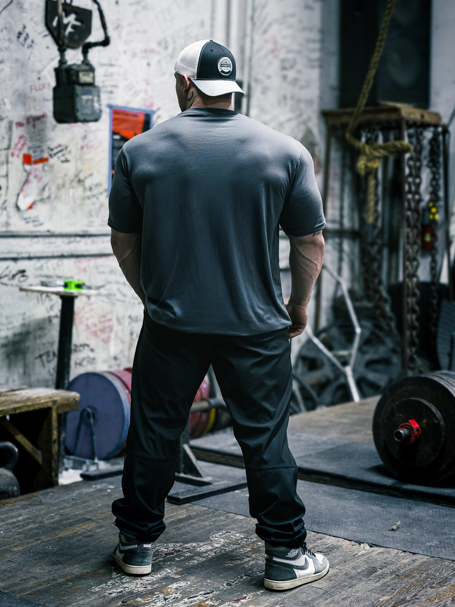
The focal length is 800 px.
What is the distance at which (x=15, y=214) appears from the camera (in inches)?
158

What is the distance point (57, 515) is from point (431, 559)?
1383mm

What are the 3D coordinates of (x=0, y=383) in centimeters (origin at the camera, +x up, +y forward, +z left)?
(-40, 400, 113)

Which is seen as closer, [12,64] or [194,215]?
[194,215]

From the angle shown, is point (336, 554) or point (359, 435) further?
point (359, 435)

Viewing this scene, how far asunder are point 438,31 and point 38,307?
4144 mm

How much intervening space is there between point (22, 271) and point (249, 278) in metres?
2.09

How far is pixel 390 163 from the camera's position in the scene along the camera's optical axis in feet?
21.5

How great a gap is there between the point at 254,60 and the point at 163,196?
11.9 feet

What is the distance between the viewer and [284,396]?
2357mm

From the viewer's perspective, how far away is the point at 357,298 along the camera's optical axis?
20.5 ft

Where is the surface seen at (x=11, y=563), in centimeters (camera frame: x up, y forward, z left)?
(-83, 257, 69)

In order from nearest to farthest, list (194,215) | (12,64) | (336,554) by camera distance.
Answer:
(194,215)
(336,554)
(12,64)

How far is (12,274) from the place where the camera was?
400 centimetres

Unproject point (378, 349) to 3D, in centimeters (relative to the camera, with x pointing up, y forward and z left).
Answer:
(-34, 592, -111)

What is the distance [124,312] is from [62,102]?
1.32 m

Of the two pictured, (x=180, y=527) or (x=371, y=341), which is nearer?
(x=180, y=527)

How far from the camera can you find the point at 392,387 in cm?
358

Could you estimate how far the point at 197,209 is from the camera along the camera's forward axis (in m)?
2.21

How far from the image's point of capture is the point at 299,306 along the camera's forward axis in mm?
2500

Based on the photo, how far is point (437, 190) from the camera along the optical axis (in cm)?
622

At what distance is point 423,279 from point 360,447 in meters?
2.71

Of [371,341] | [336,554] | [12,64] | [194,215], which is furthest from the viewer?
[371,341]
